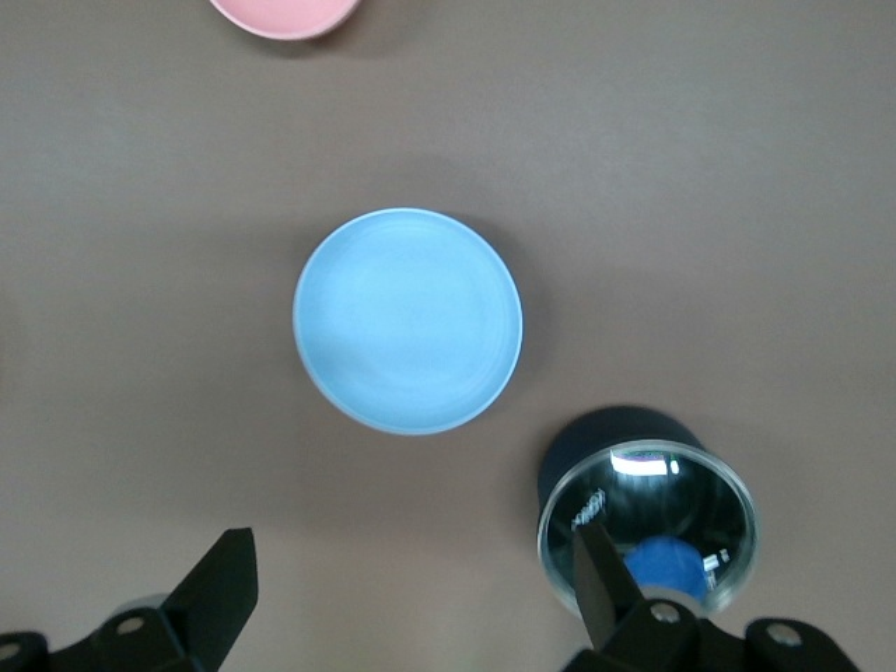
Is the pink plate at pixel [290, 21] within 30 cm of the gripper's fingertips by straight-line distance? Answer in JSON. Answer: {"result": false}
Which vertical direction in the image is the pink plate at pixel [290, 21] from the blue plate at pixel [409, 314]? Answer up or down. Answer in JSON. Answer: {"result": "up"}
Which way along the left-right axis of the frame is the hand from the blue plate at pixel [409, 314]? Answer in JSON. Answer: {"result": "right"}
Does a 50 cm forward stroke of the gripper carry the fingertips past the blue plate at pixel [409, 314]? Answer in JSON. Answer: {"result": true}
